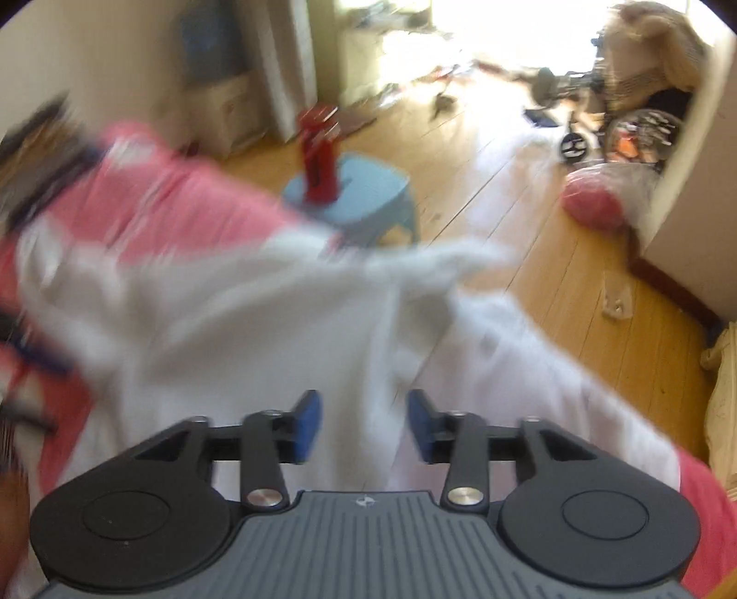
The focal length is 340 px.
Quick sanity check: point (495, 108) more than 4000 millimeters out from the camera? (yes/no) No
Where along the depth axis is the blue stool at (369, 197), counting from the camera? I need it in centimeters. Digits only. 68.0
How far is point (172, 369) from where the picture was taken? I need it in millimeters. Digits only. 208
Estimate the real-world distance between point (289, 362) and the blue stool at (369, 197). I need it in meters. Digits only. 0.540
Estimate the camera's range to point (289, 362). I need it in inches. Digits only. 8.5
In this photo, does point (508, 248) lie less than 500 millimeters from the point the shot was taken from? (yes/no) No
